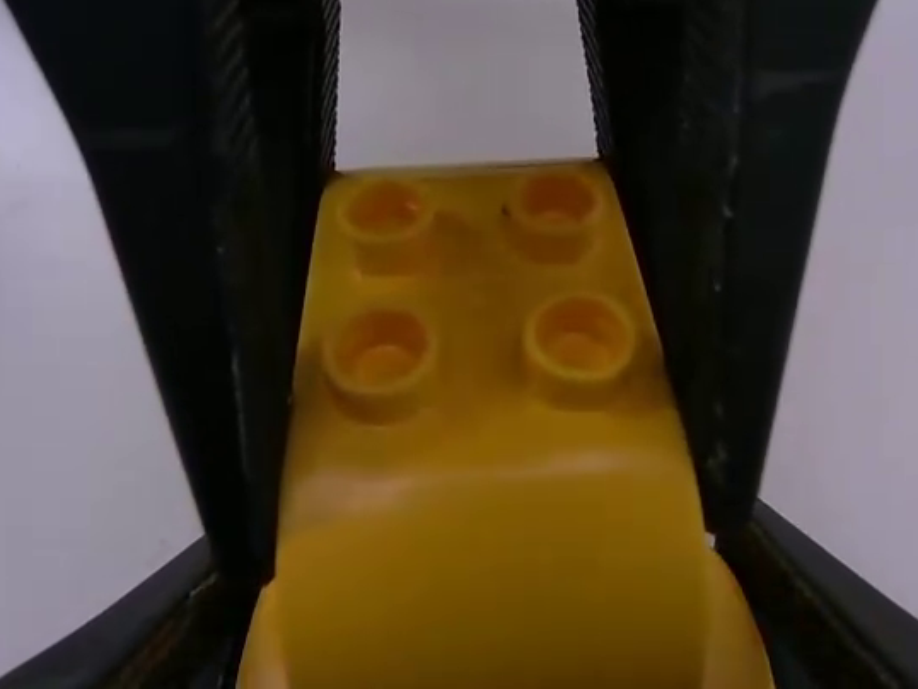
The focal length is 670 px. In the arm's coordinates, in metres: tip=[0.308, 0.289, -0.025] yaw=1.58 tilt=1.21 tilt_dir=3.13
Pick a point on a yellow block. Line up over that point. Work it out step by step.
Yellow block: at (490, 510)
Where the gripper would land: (503, 532)
Offset right in the picture: about -0.004 m
Offset up in the picture: about -0.015 m, ignoring height (the point only appears above the landing spot because of the viewpoint)
Picture right, in the arm's axes = (cos(yaw), sin(yaw)) = (cos(1.58), sin(1.58)) = (-0.009, 1.000)
Picture up, in the arm's axes = (-sin(yaw), cos(yaw)) = (-1.000, -0.009)
Move = offset right * picture right + offset up * picture up = -0.004 * (-0.009, 1.000) + (-0.015) * (-1.000, -0.009) = (0.015, -0.004) m
New position = tip + move = (0.308, 0.289) + (0.015, -0.004) = (0.323, 0.285) m
Length of the move = sqrt(0.015^2 + (-0.004)^2) = 0.016 m
Already lined up (within 0.02 m)? 0.016 < 0.02, so yes
